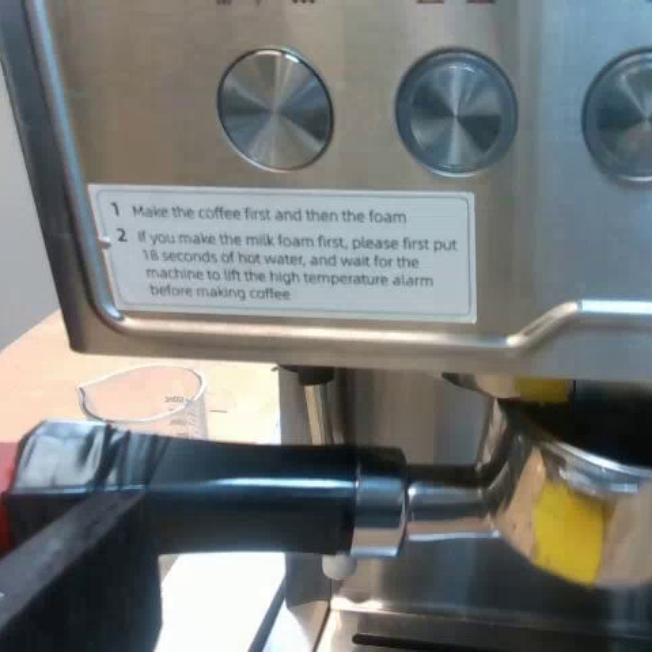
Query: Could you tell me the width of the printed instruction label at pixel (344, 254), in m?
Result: 0.025 metres wide.
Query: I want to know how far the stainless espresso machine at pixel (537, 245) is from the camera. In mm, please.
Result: About 147 millimetres from the camera.
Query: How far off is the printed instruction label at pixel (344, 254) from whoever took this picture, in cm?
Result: Looks like 15.2 centimetres.
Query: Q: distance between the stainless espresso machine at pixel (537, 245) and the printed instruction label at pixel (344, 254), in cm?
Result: approx 3.5 centimetres
